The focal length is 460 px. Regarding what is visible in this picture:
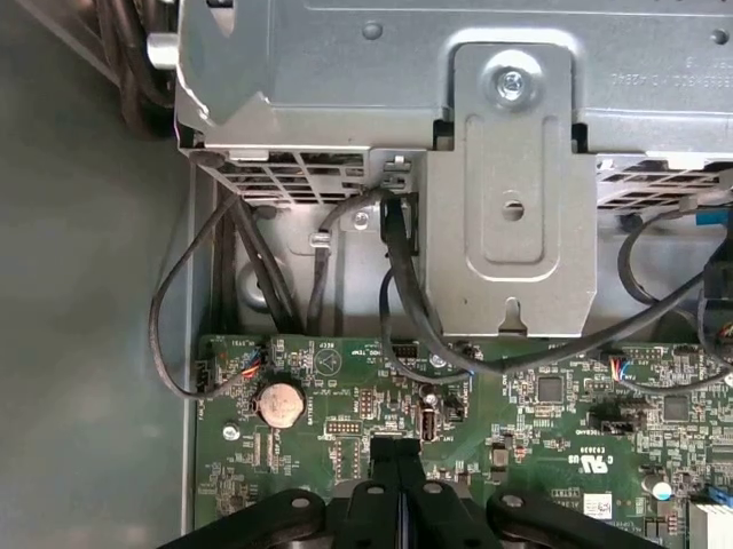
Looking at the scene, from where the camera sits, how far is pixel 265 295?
0.716 feet

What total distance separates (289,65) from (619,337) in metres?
0.17

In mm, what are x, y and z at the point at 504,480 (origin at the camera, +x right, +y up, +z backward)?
(64, -92, -206)

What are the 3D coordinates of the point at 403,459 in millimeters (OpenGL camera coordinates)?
(12, -53, -132)

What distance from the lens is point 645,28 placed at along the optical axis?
12.9cm

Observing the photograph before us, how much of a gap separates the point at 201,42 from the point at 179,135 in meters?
0.06

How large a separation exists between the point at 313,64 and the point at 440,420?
0.512 feet

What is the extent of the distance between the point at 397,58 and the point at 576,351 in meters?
0.14

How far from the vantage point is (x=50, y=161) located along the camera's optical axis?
0.12m

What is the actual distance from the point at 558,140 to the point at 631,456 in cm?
15.9

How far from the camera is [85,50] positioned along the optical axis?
12.5cm

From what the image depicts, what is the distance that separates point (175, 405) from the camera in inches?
7.60

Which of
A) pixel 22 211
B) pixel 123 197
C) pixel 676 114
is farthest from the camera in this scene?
pixel 123 197

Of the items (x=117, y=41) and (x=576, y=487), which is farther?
(x=576, y=487)

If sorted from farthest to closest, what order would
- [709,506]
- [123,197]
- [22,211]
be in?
[709,506] > [123,197] > [22,211]

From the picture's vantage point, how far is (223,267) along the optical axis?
224 millimetres

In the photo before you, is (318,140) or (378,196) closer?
(318,140)

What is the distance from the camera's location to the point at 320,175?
0.537 feet

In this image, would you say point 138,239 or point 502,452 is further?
point 502,452

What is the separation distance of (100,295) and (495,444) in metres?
0.17

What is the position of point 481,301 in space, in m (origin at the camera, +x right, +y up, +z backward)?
(0.033, -0.006, -0.127)

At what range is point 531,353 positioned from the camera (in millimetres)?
200

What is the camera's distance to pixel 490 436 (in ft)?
0.68
